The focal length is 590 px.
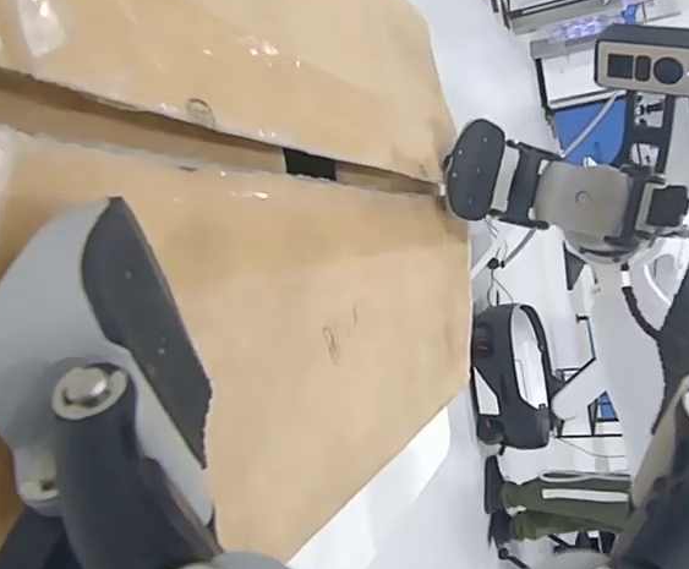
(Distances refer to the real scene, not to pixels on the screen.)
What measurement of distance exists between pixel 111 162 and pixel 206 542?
84mm

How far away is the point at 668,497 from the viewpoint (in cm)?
7.2

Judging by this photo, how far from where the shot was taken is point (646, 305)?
408 mm

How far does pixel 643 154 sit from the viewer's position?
1.179 ft

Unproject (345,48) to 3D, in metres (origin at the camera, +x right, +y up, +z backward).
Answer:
(0.000, 0.099, -0.239)

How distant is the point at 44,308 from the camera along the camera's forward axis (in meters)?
0.089

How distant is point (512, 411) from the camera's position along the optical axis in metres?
2.808

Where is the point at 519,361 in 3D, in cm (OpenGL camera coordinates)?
(85.9, -37.9, -284.0)

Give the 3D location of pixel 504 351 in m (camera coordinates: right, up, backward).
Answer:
(0.780, -0.327, -2.816)

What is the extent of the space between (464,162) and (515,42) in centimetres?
558.1

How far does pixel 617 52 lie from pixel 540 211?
108 millimetres

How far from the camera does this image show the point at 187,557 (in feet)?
0.232

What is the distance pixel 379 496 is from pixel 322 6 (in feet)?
1.625

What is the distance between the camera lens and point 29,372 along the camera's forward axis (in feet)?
0.285

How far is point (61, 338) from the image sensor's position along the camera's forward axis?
0.088 m

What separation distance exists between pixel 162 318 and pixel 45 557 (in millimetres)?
37

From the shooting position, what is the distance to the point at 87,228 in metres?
0.100

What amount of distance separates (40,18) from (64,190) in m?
0.034
